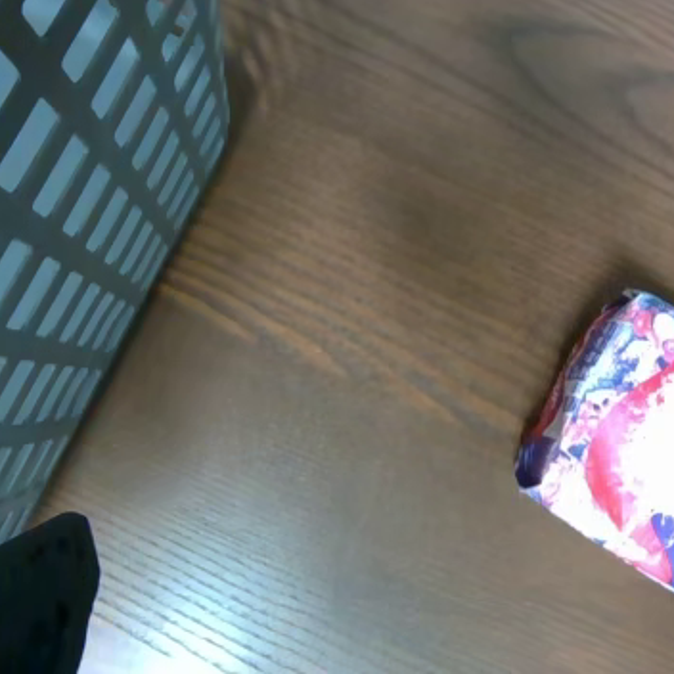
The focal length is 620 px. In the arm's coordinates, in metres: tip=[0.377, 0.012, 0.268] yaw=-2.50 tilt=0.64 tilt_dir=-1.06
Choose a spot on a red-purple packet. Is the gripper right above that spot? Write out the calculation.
Red-purple packet: at (659, 443)
Where the gripper would land: (341, 470)
Offset right in the picture: about 0.162 m
Offset up in the picture: about 0.018 m
Picture right, in the arm's axes = (cos(yaw), sin(yaw)) = (cos(-2.50), sin(-2.50)) = (-0.801, -0.598)
Picture up, in the arm's axes = (-sin(yaw), cos(yaw)) = (0.598, -0.801)
Move = offset right * picture right + offset up * picture up = 0.162 * (-0.801, -0.598) + 0.018 * (0.598, -0.801) = (-0.119, -0.111) m
Target = tip + move = (0.377, 0.012) + (-0.119, -0.111) = (0.258, -0.099) m
Length of the move = sqrt((-0.119)^2 + (-0.111)^2) = 0.163 m
Lined up (within 0.02 m)? 0.163 >= 0.02, so no
